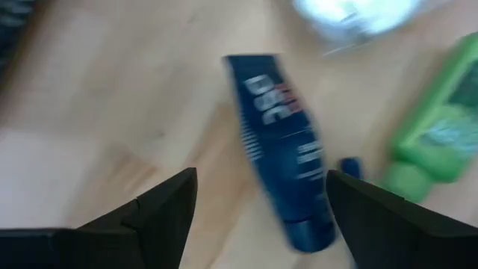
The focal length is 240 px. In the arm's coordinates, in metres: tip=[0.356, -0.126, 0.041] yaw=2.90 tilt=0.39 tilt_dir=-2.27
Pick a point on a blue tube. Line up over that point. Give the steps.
Blue tube: pixel (282, 146)
Where the gripper would land: (263, 178)
Gap right in the picture ~ 0.007 m
Gap up in the picture ~ 0.015 m
Picture right, in the arm's axes = (cos(yaw), sin(yaw)) = (cos(2.90), sin(2.90)) = (-0.971, 0.239)
Picture up, in the arm's axes = (-sin(yaw), cos(yaw)) = (-0.239, -0.971)
Move = gap right * picture right + gap up * picture up = 0.007 * (-0.971, 0.239) + 0.015 * (-0.239, -0.971) = (-0.010, -0.013) m
New position = tip + move = (0.356, -0.126) + (-0.010, -0.013) = (0.346, -0.139) m
Length of the move = sqrt((-0.010)**2 + (-0.013)**2) = 0.016 m
Lined up to begin with (within 0.02 m)? 0.016 < 0.02, so yes
